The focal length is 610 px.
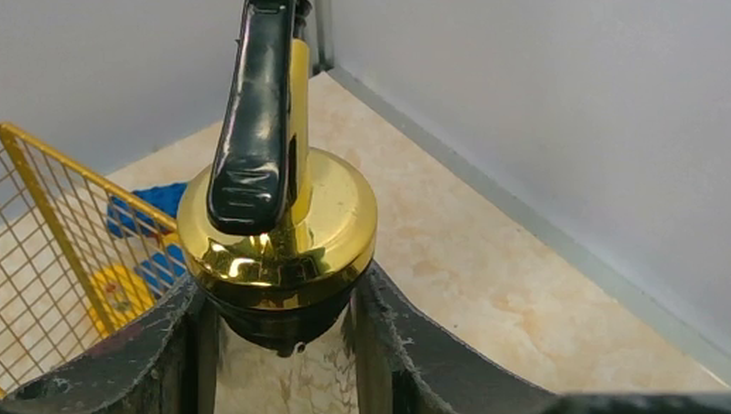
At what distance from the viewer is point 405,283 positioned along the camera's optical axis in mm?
475

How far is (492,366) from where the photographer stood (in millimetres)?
88

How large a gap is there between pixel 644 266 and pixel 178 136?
0.461 meters

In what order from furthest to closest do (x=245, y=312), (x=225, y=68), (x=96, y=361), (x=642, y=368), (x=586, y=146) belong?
(x=225, y=68) > (x=586, y=146) > (x=642, y=368) > (x=245, y=312) > (x=96, y=361)

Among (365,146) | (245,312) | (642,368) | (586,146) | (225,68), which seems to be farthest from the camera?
(225,68)

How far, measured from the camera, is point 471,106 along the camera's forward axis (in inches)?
21.51

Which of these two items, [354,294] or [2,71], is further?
[2,71]

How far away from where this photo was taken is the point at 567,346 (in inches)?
17.33

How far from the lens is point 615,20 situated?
0.399 metres

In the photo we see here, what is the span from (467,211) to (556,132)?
96 mm

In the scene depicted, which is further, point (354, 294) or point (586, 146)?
point (586, 146)

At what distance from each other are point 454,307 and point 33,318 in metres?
0.321

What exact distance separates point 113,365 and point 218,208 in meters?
0.026

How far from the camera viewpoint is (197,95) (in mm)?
634

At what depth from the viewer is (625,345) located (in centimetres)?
44.1

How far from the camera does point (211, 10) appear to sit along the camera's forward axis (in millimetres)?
585

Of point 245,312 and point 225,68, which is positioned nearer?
point 245,312

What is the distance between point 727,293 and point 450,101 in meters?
0.262

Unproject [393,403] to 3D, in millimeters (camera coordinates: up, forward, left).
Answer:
(-27, 86, -4)

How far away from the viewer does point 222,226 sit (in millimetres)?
83

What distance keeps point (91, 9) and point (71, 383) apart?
20.35 inches

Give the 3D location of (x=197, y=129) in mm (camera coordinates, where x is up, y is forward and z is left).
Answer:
(86, 659, 186)

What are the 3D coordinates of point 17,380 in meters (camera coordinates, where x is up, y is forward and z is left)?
(-0.124, 0.415, 0.248)
